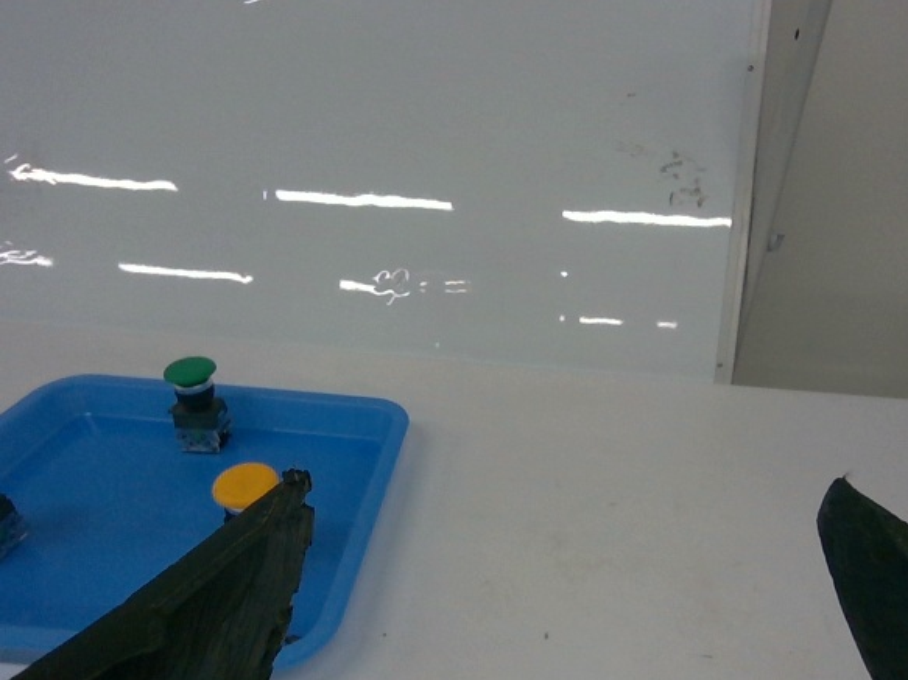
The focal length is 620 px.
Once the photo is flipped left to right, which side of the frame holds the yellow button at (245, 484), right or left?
right
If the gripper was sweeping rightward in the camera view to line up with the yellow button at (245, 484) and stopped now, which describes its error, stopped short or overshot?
overshot
